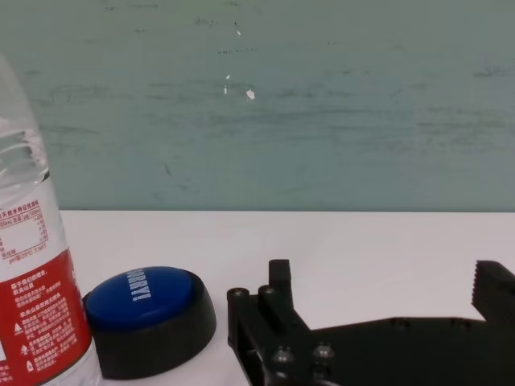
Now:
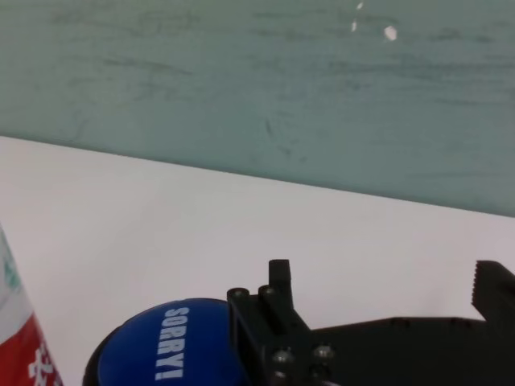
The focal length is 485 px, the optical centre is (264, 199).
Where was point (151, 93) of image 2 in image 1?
[61, 151]
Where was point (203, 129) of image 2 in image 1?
[110, 177]
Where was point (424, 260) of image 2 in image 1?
[291, 241]
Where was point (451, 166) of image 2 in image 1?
[301, 182]
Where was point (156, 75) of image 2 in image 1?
[66, 136]
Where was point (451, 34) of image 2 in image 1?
[289, 93]
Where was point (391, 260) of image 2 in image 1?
[270, 244]
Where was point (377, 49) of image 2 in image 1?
[243, 106]
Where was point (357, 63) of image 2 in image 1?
[230, 116]
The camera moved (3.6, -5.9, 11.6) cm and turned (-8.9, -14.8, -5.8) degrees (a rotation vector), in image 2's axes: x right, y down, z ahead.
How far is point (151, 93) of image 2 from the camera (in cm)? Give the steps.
In image 1: (61, 151)
Lens distortion: small
Corrected for the turn = (61, 151) rotated by (8.9, 14.8, 5.8) degrees = (202, 65)
Parallax in x = 202 − 151 = 51 px
Pixels from centre = 202 − 264 = -62 px
Depth = (focal length × move right − pixels from centre × move ahead) / parallax = (485 × 3.6 − (-62) × 11.6) / 51 = (1746 − (-719.2)) / 51 = 2465.2 / 51 = 48.3 cm
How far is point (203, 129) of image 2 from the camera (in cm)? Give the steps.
In image 1: (110, 177)
Lens distortion: small
Corrected for the turn = (110, 177) rotated by (8.9, 14.8, 5.8) degrees = (245, 94)
Parallax in x = 245 − 203 = 42 px
Pixels from centre = 245 − 264 = -19 px
Depth = (focal length × move right − pixels from centre × move ahead) / parallax = (485 × 3.6 − (-19) × 11.6) / 42 = (1746 − (-220.4)) / 42 = 1966.4 / 42 = 46.8 cm
